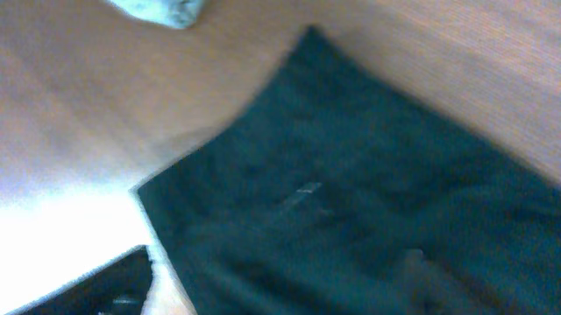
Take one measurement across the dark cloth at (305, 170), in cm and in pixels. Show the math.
Physical size ≈ 31.4 cm
Edges: (162, 171), (527, 169)
Size in pixels = sqrt((527 - 162)^2 + (171 - 169)^2) = 365 px
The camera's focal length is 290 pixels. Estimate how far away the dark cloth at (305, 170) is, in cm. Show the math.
Distance = focal length * physical size / size in pixels = 290 * 31.4 / 365 = 24.9 cm
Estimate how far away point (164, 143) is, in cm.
29.7
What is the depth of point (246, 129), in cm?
27.6
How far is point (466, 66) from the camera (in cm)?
23.5
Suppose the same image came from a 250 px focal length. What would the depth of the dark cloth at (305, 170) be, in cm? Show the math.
Distance = focal length * physical size / size in pixels = 250 * 31.4 / 365 = 21.5 cm
